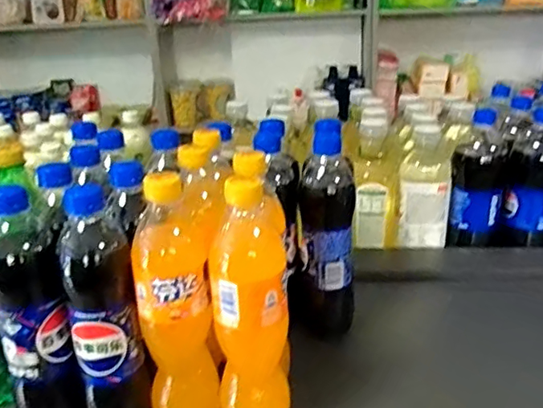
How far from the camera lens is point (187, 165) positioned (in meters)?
0.513

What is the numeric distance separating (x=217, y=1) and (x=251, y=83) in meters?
0.318

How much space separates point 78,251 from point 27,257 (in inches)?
2.07

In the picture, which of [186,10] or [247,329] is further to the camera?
[186,10]

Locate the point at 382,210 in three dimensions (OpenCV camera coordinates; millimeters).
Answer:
(162, 9, 785)

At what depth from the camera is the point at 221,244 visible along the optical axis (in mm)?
423

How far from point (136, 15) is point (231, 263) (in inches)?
71.56

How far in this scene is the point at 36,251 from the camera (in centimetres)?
45.8

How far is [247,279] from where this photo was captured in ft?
1.368

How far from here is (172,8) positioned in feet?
6.038

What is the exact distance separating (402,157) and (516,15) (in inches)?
57.91

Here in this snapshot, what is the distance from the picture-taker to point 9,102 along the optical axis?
2064 millimetres

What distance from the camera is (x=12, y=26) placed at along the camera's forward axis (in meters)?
2.048

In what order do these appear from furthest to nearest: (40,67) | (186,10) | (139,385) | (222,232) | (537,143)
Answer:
(40,67)
(186,10)
(537,143)
(139,385)
(222,232)

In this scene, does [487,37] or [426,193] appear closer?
[426,193]

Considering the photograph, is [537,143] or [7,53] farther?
[7,53]

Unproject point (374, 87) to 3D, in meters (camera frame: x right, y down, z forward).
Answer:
(0.367, -0.413, 1.914)

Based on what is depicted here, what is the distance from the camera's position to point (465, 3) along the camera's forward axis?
1807mm

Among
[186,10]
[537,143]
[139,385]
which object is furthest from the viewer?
[186,10]

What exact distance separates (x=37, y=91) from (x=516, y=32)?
1.819 m

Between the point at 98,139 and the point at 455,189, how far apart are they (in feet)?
1.648

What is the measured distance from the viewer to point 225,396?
1.560 ft

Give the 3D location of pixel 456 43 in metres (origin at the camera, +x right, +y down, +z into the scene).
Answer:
(0.678, -0.587, 1.971)
